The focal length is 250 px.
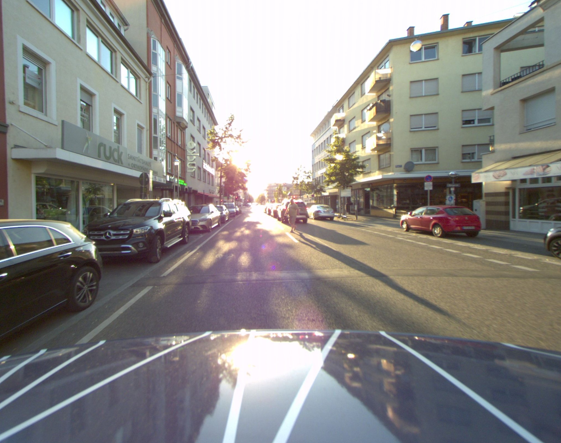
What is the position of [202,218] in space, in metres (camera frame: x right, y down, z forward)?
(-4.17, -0.18, 12.92)

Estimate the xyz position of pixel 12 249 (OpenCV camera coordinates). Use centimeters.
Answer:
(-319, 34, 268)

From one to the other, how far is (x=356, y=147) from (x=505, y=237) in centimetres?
2221

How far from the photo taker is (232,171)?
24.2 metres

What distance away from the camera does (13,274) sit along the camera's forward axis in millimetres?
2534

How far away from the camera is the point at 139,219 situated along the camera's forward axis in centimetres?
723

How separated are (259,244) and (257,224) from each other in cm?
814

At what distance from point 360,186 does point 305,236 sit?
2196 cm

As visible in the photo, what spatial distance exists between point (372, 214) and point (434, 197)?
654 centimetres

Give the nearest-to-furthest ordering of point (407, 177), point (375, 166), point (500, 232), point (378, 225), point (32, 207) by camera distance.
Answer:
point (32, 207), point (500, 232), point (378, 225), point (407, 177), point (375, 166)

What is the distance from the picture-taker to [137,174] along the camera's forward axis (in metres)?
11.3

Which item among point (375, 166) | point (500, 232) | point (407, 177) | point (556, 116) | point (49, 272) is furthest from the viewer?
point (375, 166)

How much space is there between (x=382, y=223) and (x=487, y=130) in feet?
41.1

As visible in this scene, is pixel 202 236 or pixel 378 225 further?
pixel 378 225

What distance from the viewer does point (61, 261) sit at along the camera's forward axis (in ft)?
10.8

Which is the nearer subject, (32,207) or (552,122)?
(32,207)

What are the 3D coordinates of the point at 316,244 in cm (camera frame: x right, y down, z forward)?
(130, 84, 978)

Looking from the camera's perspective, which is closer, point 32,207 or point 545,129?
point 32,207

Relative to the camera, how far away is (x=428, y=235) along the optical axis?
14.0 meters

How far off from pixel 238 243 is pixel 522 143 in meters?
14.5

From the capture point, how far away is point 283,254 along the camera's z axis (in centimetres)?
798

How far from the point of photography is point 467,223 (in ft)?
38.0

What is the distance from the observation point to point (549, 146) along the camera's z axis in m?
12.2
